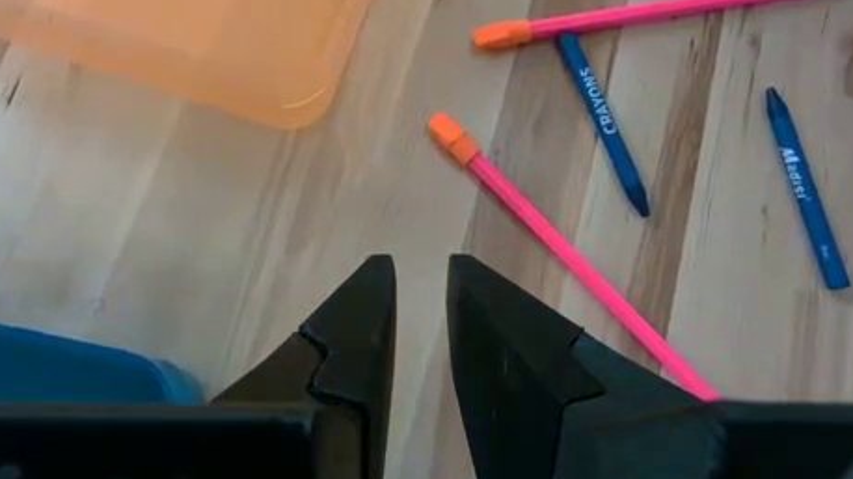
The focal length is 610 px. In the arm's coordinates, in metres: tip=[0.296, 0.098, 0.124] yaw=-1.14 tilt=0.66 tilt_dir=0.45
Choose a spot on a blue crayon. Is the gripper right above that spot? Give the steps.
Blue crayon: pixel (794, 163)
Spot straight below the gripper: (407, 332)
Error right in the image ≈ 0.164 m
Error up in the image ≈ 0.068 m
Image right, in the arm's axes = (cos(yaw), sin(yaw)) = (cos(-1.14), sin(-1.14)) = (0.418, -0.909)
Image up, in the arm's axes = (-sin(yaw), cos(yaw)) = (0.909, 0.418)
Move = error right × image right + error up × image up = 0.164 × (0.418, -0.909) + 0.068 × (0.909, 0.418) = (0.130, -0.121) m
Goal = tip + move = (0.296, 0.098) + (0.130, -0.121) = (0.426, -0.023) m
Distance to move = √(0.130² + (-0.121)²) = 0.178 m
Lined up (within 0.02 m)? 0.178 ≥ 0.02, so no
